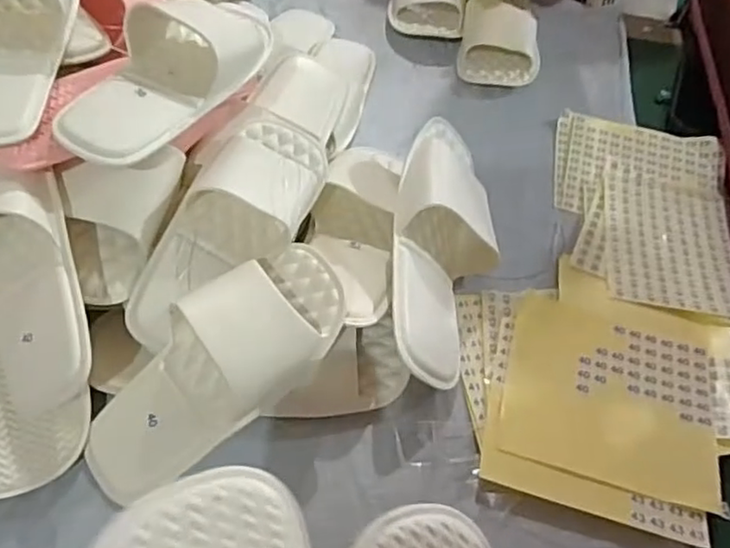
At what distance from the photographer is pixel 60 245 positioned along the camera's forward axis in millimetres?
461

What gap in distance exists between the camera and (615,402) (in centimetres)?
55.2

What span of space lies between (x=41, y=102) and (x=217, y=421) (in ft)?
0.919

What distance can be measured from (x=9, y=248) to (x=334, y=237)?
0.273 m

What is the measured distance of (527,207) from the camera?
690 millimetres

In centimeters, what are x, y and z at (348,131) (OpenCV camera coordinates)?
(-1.9, -15.8, 71.2)

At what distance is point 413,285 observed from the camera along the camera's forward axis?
53.2 centimetres

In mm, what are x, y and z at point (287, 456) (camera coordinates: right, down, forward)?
(-60, 141, 491)

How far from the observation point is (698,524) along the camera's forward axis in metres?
0.491

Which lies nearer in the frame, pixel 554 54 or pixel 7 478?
pixel 7 478

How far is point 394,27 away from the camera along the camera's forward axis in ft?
2.764

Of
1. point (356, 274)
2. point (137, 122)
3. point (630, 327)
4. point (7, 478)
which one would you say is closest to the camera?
point (7, 478)

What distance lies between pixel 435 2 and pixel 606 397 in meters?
0.556

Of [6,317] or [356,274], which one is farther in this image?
[356,274]

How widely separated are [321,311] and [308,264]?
1.60 inches

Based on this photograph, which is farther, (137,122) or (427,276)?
(427,276)

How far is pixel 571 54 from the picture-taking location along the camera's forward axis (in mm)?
846

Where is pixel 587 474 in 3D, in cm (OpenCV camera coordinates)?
(17.1, 15.6, 50.9)

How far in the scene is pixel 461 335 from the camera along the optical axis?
1.901ft

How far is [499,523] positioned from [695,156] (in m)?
0.498

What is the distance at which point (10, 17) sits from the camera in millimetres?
522

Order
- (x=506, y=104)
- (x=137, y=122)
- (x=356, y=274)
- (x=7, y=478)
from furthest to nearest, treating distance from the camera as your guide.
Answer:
(x=506, y=104) > (x=356, y=274) > (x=137, y=122) > (x=7, y=478)

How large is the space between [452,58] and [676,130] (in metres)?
0.278
